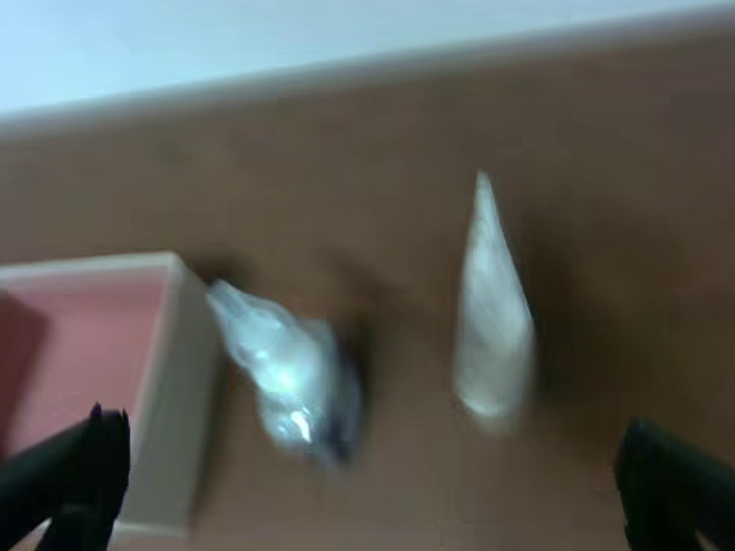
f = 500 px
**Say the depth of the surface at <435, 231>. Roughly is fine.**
46 centimeters.

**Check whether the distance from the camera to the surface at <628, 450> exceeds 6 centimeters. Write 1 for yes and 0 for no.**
1

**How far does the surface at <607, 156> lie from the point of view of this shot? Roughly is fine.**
It's 47 centimeters away.

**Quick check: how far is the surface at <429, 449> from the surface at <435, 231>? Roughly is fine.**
roughly 20 centimeters

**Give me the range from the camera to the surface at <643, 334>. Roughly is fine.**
The surface at <643, 334> sits about 38 centimeters away.

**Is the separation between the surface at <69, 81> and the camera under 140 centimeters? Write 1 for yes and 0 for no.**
1

